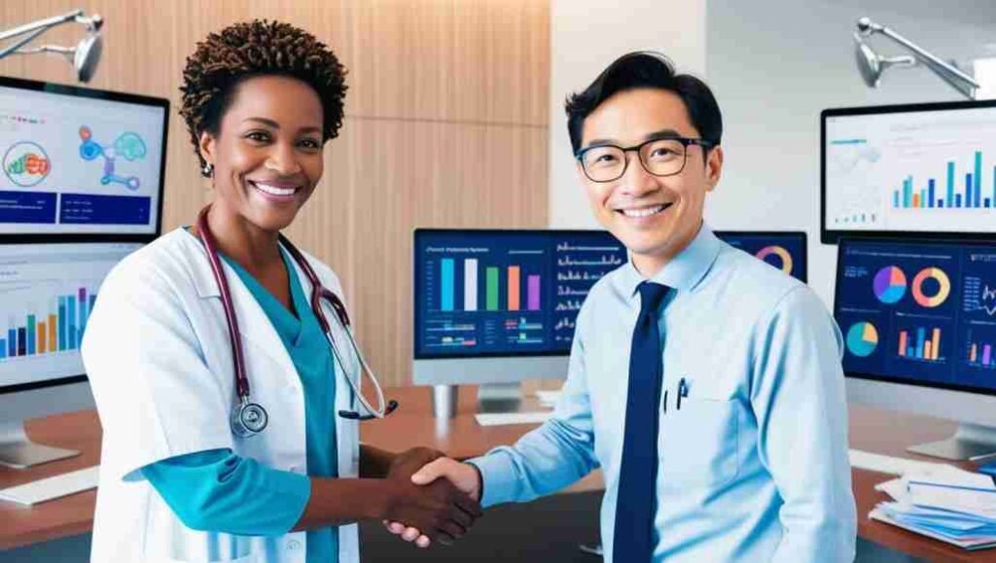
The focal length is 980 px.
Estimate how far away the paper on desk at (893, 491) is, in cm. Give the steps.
Edges: (874, 487), (907, 487)
Real size ≈ 6.5 cm
Size in the image = 907 - 874 = 33 px
Depth = focal length · real size / size in the image = 980 · 6.5 / 33 = 193.0 cm
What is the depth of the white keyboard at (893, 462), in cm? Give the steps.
Edges: (849, 450), (949, 467)
Real size ≈ 22.5 cm
Size in the image = √((949 - 849)² + (467 - 450)²) = 101 px
Depth = focal length · real size / size in the image = 980 · 22.5 / 101 = 218.3 cm
